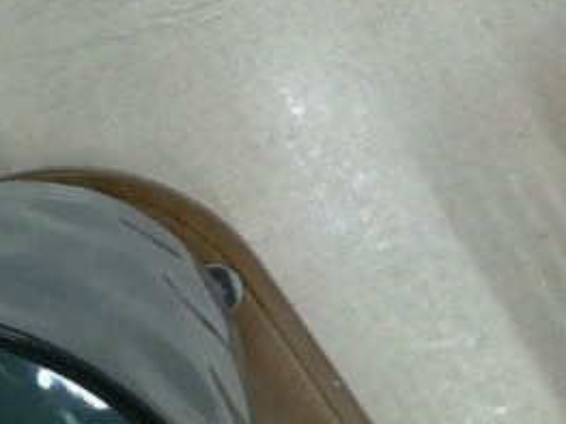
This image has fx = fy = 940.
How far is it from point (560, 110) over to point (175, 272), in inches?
Roughly 4.5 in in a straight line.
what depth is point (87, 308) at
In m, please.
The camera is 0.117 m from point (87, 308).
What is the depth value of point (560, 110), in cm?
Roughly 22.9 cm from the viewpoint.
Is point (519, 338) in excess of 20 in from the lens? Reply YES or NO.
NO.
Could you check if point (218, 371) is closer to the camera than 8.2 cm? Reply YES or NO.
NO.
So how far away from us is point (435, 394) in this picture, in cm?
23.9 cm from the camera.
